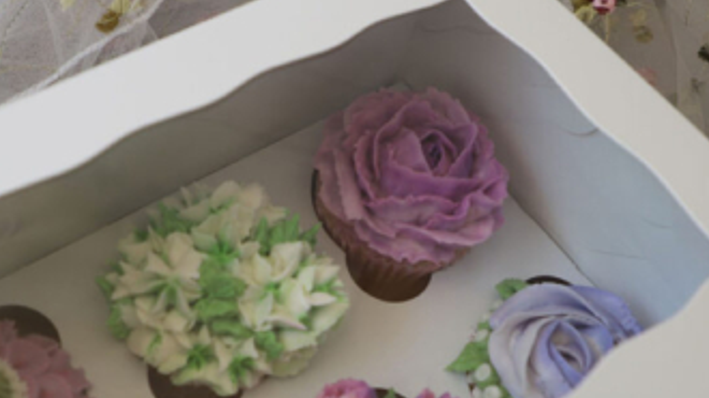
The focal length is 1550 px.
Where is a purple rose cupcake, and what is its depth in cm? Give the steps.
Position in the image: (407, 188)
Edge pixels: (387, 300), (424, 91)
Size in the image = sqrt((424 - 387)**2 + (300 - 91)**2) = 212 px
True size ~ 6.9 cm
Distance = focal length * true size / size in the image = 1550 * 6.9 / 212 = 50.4 cm
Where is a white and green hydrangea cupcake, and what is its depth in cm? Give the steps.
Position in the image: (222, 295)
Edge pixels: (110, 330), (334, 263)
Size in the image = sqrt((334 - 110)**2 + (330 - 263)**2) = 234 px
True size ~ 7.2 cm
Distance = focal length * true size / size in the image = 1550 * 7.2 / 234 = 47.7 cm
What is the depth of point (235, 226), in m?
0.489
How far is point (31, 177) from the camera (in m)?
0.439
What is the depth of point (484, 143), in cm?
51.1
